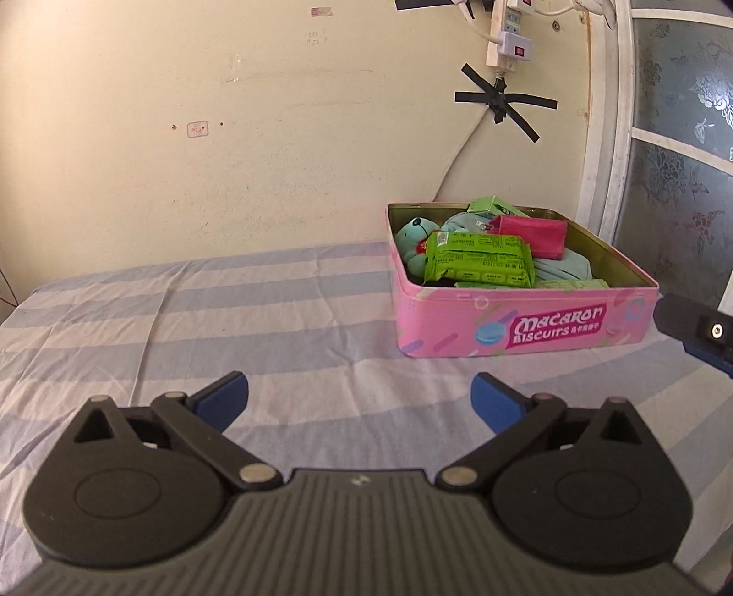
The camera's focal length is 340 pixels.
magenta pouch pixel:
x=534, y=236
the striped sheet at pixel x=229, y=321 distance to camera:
0.352 m
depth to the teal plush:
0.420 m
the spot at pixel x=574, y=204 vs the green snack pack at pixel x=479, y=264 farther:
the spot at pixel x=574, y=204
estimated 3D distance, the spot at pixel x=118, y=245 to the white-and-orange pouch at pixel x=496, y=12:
not in the image
